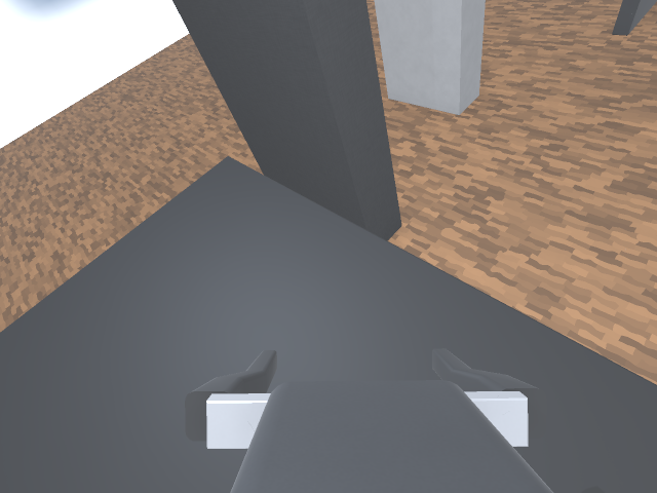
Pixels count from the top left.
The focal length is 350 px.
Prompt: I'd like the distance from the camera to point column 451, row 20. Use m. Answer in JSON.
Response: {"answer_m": 1.52}

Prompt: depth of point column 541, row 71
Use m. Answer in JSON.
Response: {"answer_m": 1.88}

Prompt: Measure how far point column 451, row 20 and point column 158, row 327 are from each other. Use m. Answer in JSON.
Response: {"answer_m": 1.73}

